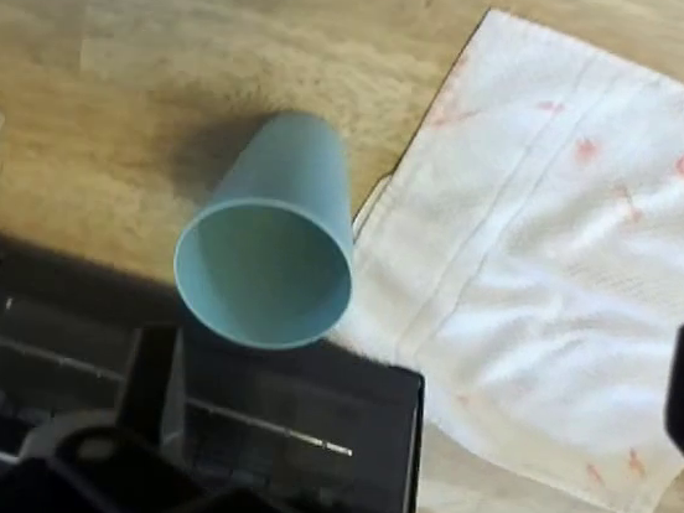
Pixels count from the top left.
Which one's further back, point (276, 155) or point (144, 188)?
Point (144, 188)
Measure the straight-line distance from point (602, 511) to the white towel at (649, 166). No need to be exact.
About 29 cm
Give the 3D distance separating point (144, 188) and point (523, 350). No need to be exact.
About 27 cm
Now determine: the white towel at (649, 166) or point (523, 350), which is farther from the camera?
Point (523, 350)
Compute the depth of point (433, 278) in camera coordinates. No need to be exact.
About 58 cm
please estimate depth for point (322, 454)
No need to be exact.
About 55 cm
